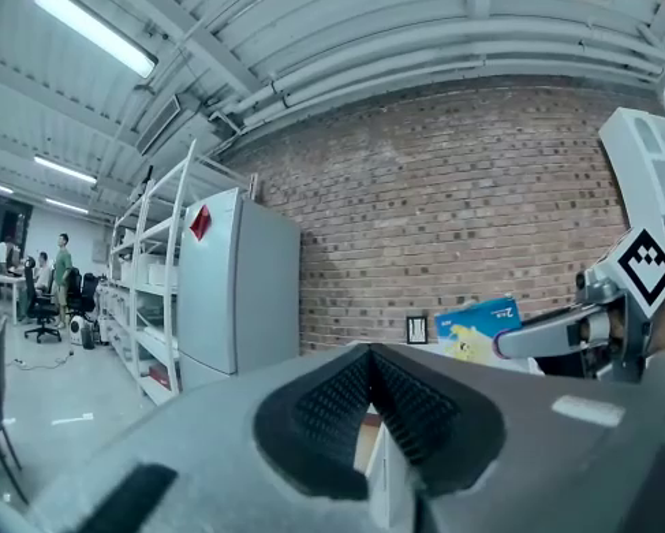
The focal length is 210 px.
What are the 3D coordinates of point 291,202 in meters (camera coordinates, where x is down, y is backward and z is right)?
(-0.488, -1.549, -0.326)

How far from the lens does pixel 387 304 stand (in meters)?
1.147

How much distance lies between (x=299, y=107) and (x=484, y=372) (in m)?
1.921

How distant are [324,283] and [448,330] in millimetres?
1175

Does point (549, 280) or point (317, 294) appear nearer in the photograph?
point (549, 280)

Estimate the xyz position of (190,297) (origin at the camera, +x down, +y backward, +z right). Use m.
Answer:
(0.174, -1.013, -0.756)

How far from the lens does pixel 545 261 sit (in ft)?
2.412

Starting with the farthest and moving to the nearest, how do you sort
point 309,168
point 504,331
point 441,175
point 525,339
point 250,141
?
point 250,141, point 309,168, point 441,175, point 504,331, point 525,339

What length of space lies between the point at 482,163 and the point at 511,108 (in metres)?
0.531

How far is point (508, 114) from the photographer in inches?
32.01

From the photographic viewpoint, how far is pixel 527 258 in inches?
30.98

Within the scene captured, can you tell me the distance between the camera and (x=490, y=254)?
88.8 cm

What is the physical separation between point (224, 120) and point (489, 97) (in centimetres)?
222.0

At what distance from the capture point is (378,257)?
1.189 meters

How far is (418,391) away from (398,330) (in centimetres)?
113.6

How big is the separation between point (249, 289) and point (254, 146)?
1.651 m

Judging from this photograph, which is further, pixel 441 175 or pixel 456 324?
pixel 441 175

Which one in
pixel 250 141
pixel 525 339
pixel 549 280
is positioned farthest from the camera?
pixel 250 141

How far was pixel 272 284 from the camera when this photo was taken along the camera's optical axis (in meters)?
1.142

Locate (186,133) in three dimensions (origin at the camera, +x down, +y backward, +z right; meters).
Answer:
(-1.327, -1.703, -1.588)

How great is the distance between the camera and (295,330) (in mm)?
1306

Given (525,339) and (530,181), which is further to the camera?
(530,181)

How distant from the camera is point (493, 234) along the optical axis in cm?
88.3
